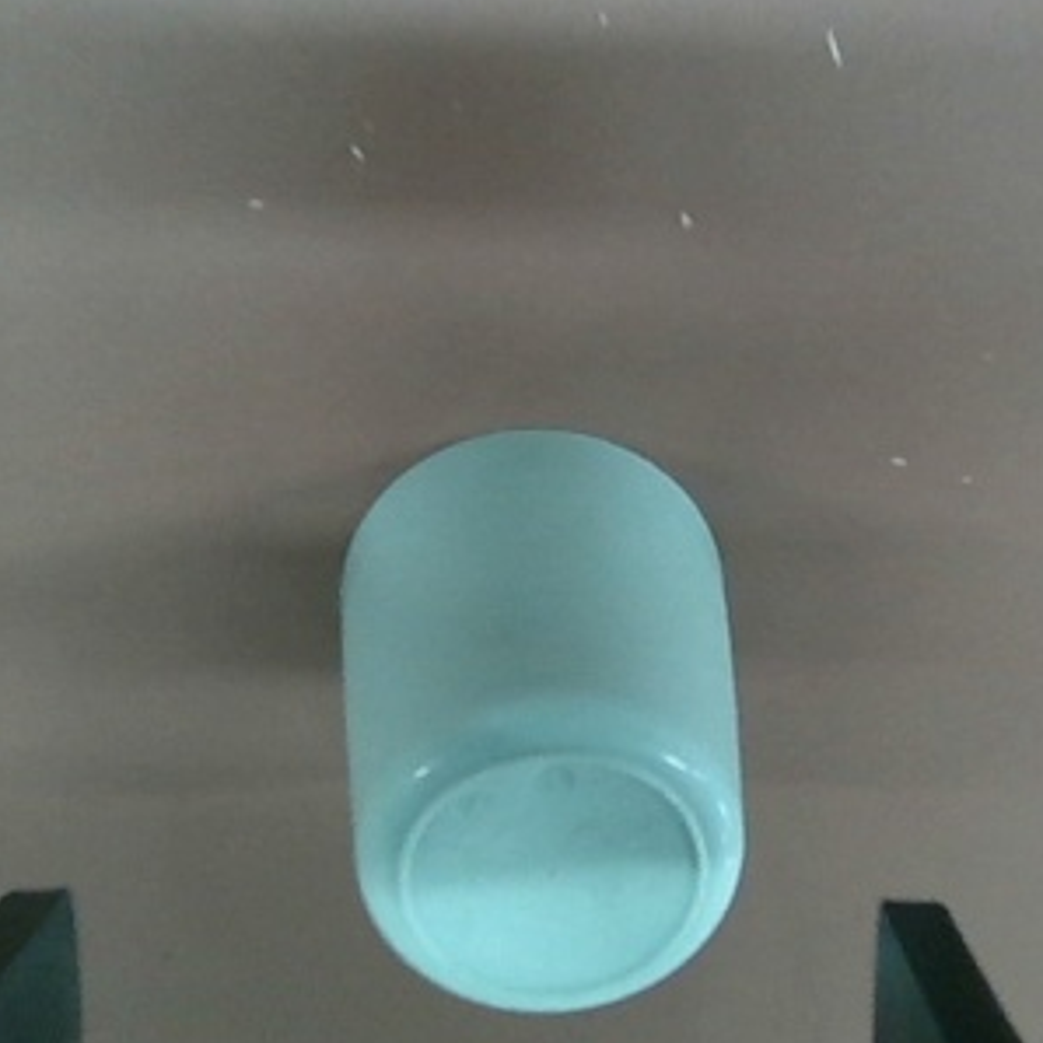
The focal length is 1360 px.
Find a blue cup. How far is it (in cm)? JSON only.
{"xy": [544, 750], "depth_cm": 18.5}
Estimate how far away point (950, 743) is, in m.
0.291
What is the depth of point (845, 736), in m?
0.289
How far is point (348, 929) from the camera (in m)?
0.298
